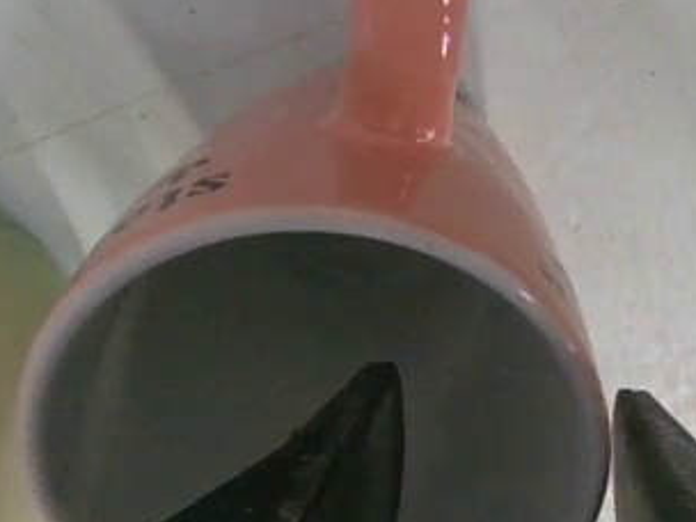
Q: Need to know the nearer one: the surface at (19, 211) or the surface at (571, 509).
A: the surface at (571, 509)
Q: Give an estimate of the distance between the surface at (49, 413) and the surface at (369, 184).
A: around 0.05 m
Q: From the camera, how far is the surface at (49, 413)?
A: around 0.13 m
Q: From the camera's viewpoint, is the surface at (369, 184) closer in than the surface at (665, 78)? Reply YES or NO.
A: YES
Q: Distance of the surface at (665, 346) from the lens?
A: around 0.21 m
Q: What depth would a depth sensor at the camera report for the surface at (113, 381)?
A: around 0.14 m
